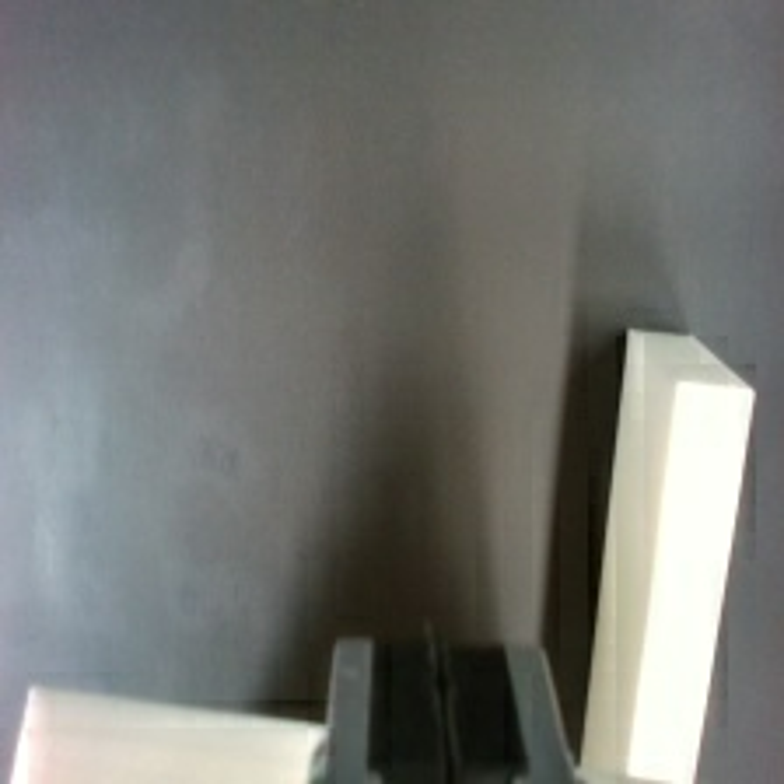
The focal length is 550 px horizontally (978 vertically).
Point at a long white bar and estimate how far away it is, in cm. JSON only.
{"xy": [684, 418], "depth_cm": 14.3}
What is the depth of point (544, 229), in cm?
16.3
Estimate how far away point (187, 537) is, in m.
0.176
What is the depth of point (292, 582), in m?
0.180
